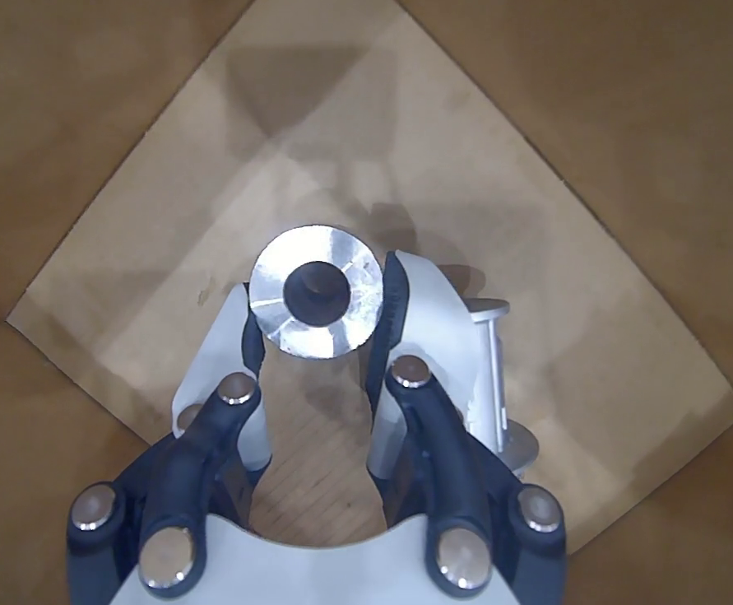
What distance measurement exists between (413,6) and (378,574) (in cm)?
16.3

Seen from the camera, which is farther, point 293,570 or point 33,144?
point 33,144

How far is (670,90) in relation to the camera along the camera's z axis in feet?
0.277

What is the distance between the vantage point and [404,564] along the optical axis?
64mm

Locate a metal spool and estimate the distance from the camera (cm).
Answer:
[348, 270], 11.3 cm

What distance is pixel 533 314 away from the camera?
181 mm

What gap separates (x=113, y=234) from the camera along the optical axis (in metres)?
0.160

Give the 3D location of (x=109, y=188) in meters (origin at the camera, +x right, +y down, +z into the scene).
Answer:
(-0.107, -0.045, 0.153)

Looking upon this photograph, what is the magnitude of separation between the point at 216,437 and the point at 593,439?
0.184 m

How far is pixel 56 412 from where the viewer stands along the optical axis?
0.159 meters

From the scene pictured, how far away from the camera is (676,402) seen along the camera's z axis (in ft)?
0.632

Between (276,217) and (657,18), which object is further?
(276,217)

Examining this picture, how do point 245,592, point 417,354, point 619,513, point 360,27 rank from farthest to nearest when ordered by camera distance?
point 619,513
point 360,27
point 417,354
point 245,592

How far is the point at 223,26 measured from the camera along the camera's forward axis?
13.4 cm

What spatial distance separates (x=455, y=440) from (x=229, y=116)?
0.473 ft

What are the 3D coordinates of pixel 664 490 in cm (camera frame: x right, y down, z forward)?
(14.4, 9.2, 20.4)

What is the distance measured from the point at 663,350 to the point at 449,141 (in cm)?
13.3

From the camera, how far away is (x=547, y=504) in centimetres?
7.5
